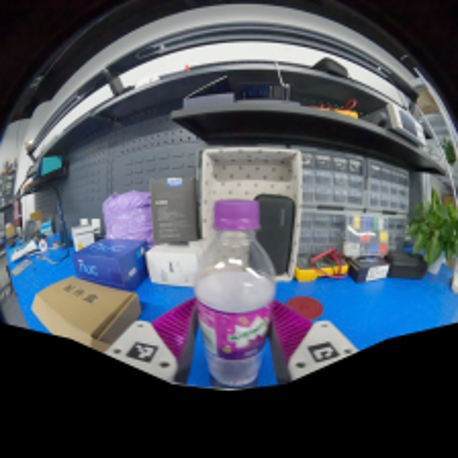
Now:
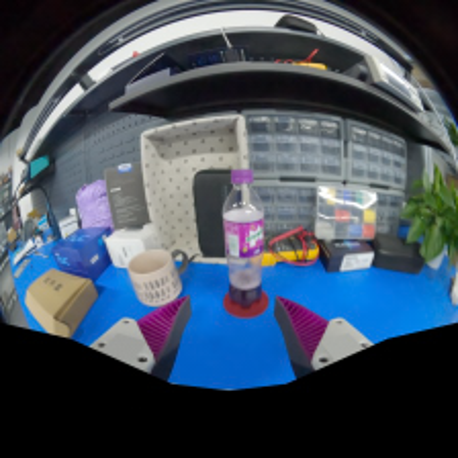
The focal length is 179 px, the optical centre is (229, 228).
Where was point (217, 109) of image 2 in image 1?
[257, 140]
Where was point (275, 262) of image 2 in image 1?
[315, 277]
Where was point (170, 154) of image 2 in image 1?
[224, 176]
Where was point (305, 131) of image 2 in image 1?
[338, 168]
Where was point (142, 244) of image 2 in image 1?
[195, 260]
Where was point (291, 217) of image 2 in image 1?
[323, 240]
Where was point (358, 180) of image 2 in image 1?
[374, 208]
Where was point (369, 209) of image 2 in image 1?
[383, 231]
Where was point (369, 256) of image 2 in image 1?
[385, 268]
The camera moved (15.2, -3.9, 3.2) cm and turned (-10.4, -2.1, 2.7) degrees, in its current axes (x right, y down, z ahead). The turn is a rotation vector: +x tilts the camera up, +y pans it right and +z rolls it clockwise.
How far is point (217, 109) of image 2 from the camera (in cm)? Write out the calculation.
In image 1: (257, 140)
Lens distortion: too large to triangulate
Depth ~ 52.2 cm
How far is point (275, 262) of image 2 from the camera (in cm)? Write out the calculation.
In image 1: (315, 277)
Lens distortion: too large to triangulate
Depth ~ 42.4 cm
